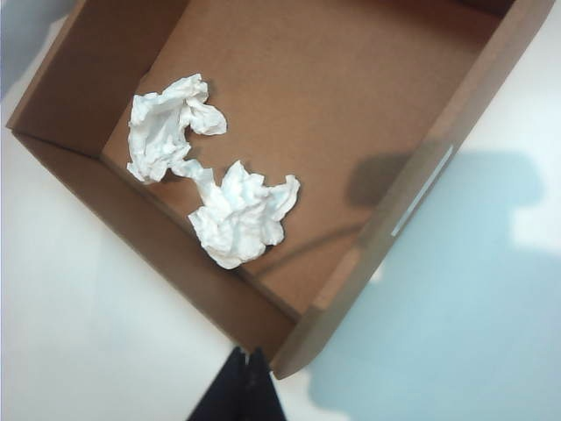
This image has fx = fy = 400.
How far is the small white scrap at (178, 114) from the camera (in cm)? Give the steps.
True size ≈ 5.6 cm
Opposite edges: (130, 150), (207, 93)
Apparent size = √((207 − 130)² + (150 − 93)²) = 96 px
Depth = focal length × true size / apparent size = 400 × 5.6 / 96 = 23.3 cm
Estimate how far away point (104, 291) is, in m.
0.259
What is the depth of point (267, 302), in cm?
20.7
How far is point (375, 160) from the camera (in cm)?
20.2
